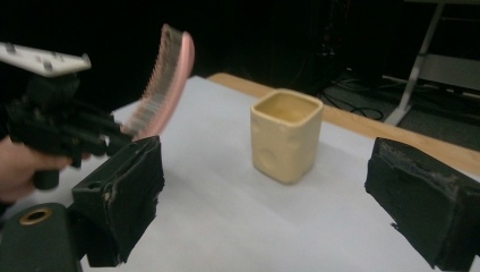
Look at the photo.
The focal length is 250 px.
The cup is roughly 92 millimetres across.
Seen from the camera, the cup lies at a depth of 387 millimetres.
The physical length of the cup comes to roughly 135 millimetres.
